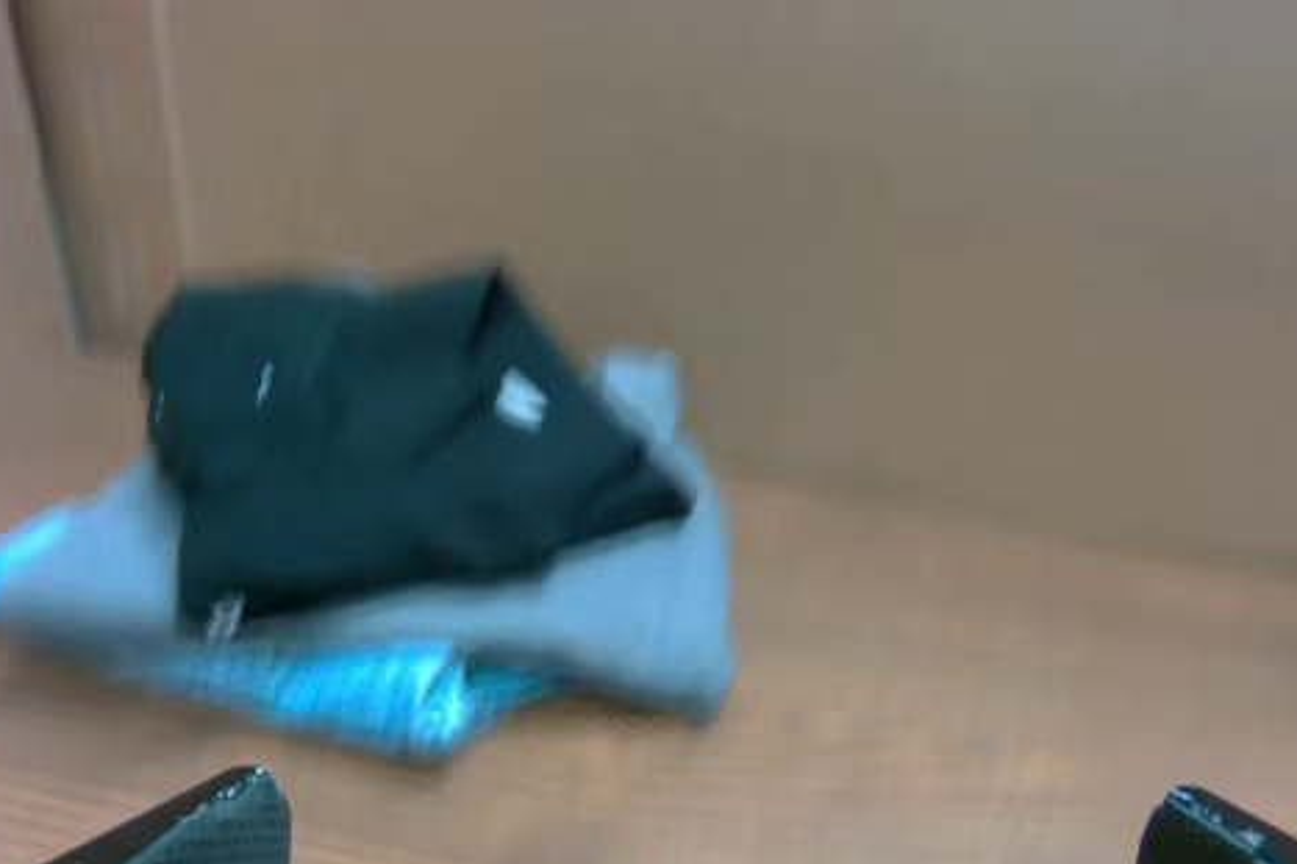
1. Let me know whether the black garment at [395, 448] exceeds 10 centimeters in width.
yes
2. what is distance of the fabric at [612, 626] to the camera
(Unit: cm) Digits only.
36.4
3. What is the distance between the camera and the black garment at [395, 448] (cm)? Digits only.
36.5
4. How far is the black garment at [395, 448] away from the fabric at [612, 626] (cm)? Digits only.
11.3
